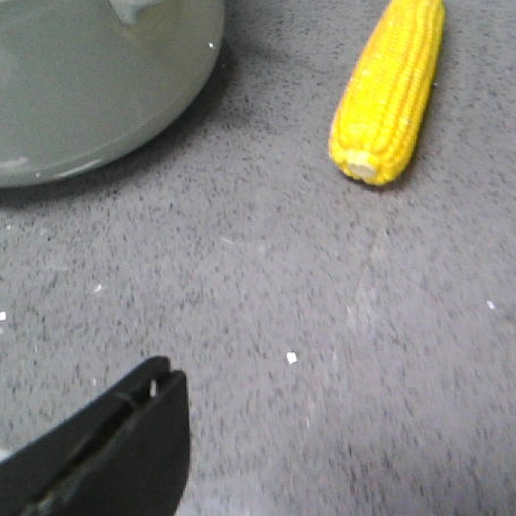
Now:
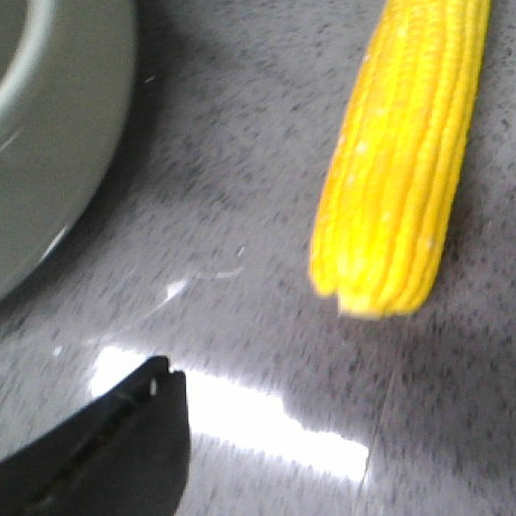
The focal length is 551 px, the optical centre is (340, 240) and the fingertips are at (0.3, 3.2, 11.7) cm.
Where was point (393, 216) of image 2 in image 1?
[384, 102]
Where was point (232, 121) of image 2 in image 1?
[277, 88]
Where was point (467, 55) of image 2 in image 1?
[429, 38]
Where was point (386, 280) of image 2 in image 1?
[379, 135]
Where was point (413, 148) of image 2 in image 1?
[397, 71]
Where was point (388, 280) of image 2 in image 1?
[381, 135]
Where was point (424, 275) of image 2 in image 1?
[403, 142]
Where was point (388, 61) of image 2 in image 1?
[382, 34]
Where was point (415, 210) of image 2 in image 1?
[398, 102]
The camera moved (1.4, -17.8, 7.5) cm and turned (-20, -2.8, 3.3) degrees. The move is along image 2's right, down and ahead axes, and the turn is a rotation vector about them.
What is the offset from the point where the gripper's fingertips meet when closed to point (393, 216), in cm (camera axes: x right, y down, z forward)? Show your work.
Match in image 1: (384, 102)
Lens distortion: small
Corrected for the turn = (384, 102) rotated by (20, 2.8, -3.3) degrees = (406, -138)
Parallax in y = -138 − 216 = -354 px
Pixels from centre = -138 − 240 = -378 px
Depth = (focal length × move down − pixels from centre × move ahead) / parallax = (551 × (-17.8) − (-378) × 7.5) / (-354) = (-9807.8 − (-2835)) / (-354) = -6972.8 / (-354) = 19.7 cm
Right of the camera = (x − centre x) × depth / focal length = (393 − 340) × 19.7 / 551 = 1.9 cm
Down from the camera = (y − centre y) × depth / focal length = (216 − 240) × 19.7 / 551 = -0.9 cm
From the fingertips = (right, down, depth) − fingertips = (1.9, -0.9, 19.7) − (0.3, 3.2, 11.7) = (1.6, -4.1, 8.0) cm
Would the fingertips close on that exact spot? no
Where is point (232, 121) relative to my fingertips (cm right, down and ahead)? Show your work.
Match in image 1: (277, 88)
Lens distortion: small
Corrected for the turn = (277, 88) rotated by (20, 2.8, -3.3) degrees = (279, -146)
Parallax in y = -146 − 121 = -267 px
Pixels from centre = -146 − 240 = -386 px
Depth = (focal length × move down − pixels from centre × move ahead) / parallax = (551 × (-17.8) − (-386) × 7.5) / (-267) = (-9807.8 − (-2895)) / (-267) = -6912.8 / (-267) = 25.9 cm
Right of the camera = (x − centre x) × depth / focal length = (232 − 340) × 25.9 / 551 = -5.1 cm
Down from the camera = (y − centre y) × depth / focal length = (121 − 240) × 25.9 / 551 = -5.6 cm
From the fingertips = (right, down, depth) − fingertips = (-5.1, -5.6, 25.9) − (0.3, 3.2, 11.7) = (-5.4, -8.8, 14.2) cm
Would the fingertips close on that exact spot? no
